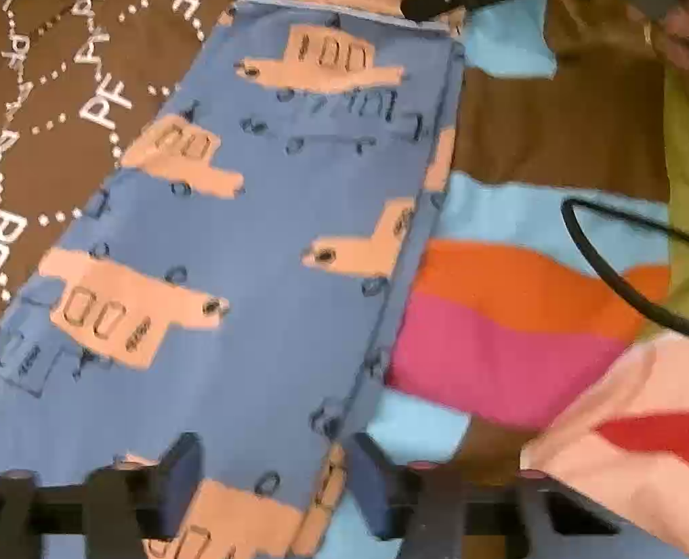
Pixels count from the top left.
Operator: Depth of the surface at (339, 95) from the viewer?
Robot: 266 mm
Operator: Depth reading at the surface at (259, 216)?
Robot: 234 mm
Operator: How much distance separates the camera from the surface at (482, 365)?
Robot: 173 mm
Operator: Camera-to-surface at (184, 24) range?
Robot: 278 mm
